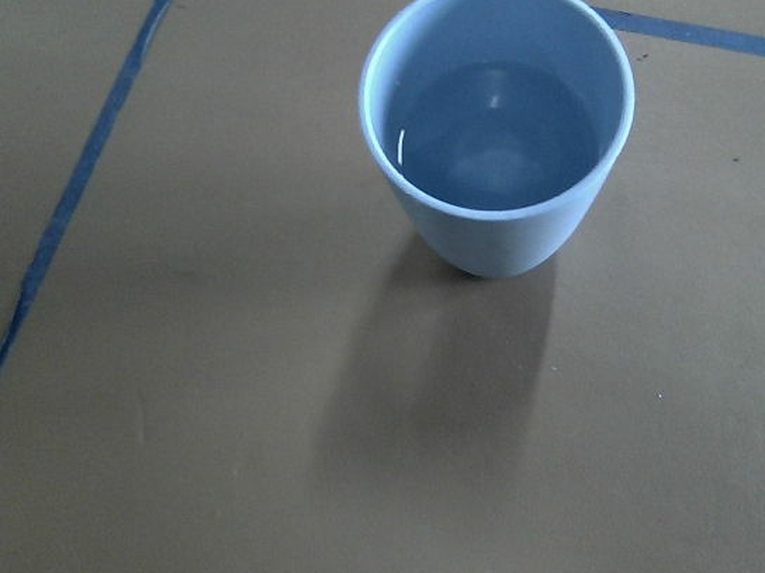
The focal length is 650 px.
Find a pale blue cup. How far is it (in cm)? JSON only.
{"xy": [498, 84], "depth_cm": 24.0}
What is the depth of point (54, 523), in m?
0.262
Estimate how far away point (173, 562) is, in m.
0.255
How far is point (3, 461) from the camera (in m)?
0.271
